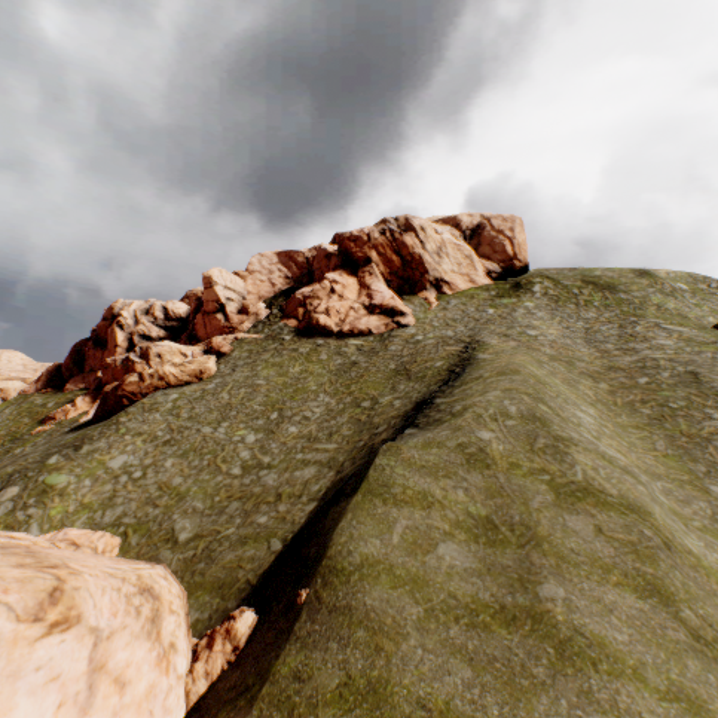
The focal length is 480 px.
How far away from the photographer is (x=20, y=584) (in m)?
10.5

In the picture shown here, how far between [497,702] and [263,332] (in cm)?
4593

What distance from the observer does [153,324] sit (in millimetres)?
63304

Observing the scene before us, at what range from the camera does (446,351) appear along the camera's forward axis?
40106mm

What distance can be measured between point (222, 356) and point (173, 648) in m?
37.8

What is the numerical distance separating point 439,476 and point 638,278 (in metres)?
51.5

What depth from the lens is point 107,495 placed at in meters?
28.3

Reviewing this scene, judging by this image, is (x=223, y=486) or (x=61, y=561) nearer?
(x=61, y=561)

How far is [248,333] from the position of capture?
53.1 m

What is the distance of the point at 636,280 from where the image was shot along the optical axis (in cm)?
5698

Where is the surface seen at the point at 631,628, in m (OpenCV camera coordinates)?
(6.74, 6.70, 12.28)

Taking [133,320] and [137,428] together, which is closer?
[137,428]

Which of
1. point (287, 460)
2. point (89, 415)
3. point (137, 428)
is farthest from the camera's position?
point (89, 415)

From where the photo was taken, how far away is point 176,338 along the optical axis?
6323 centimetres

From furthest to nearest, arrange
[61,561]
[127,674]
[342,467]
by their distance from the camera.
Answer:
[342,467], [61,561], [127,674]

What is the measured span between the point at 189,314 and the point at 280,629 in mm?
59458

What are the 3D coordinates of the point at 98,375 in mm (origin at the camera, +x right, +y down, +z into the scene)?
(-29970, 1847, 53243)

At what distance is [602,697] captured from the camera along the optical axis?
10202mm

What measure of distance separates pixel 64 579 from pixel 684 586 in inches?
659

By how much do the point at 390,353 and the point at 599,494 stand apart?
28084mm

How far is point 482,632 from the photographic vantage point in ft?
38.8

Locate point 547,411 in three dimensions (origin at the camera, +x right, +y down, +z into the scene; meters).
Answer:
(8.80, 2.43, 22.84)

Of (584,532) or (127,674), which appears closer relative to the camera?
(127,674)
